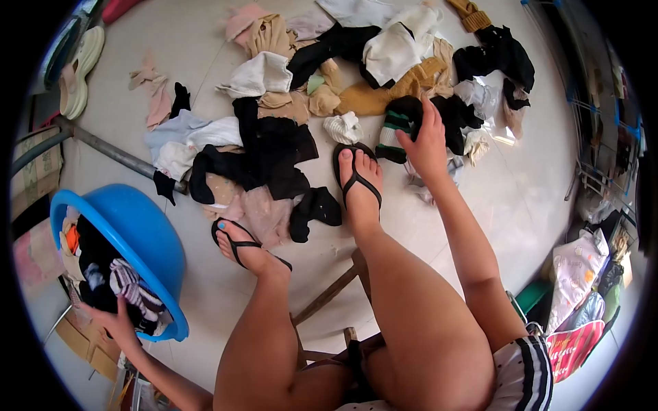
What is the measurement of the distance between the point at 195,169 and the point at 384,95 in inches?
14.50

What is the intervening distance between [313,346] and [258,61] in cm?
91.0

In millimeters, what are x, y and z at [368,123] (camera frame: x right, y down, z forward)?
(79, -167, 412)

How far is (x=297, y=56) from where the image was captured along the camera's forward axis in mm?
289

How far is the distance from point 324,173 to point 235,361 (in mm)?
387

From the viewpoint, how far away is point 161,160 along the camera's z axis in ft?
1.061

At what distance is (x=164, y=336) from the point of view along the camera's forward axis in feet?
1.170

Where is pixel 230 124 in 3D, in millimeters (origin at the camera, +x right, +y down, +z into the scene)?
(-178, -141, 324)

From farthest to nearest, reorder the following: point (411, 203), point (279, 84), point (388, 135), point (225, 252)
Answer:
point (411, 203) → point (225, 252) → point (388, 135) → point (279, 84)

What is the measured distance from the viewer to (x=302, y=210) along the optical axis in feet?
1.411

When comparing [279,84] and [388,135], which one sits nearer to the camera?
[279,84]

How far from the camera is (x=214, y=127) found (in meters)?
0.318

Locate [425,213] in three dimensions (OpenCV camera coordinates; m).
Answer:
(0.259, 0.027, 0.536)

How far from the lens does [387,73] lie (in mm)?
306

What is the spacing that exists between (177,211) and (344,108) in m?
0.459

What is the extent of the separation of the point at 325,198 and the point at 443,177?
0.238 meters

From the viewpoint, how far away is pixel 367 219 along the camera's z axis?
0.426m

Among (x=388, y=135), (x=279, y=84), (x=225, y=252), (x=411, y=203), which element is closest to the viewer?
(x=279, y=84)

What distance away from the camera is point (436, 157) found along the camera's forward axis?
30.7 centimetres

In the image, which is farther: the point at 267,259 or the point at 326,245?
the point at 326,245

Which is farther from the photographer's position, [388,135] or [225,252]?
[225,252]

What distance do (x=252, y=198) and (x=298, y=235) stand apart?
134 mm

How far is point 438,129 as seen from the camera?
0.324 m
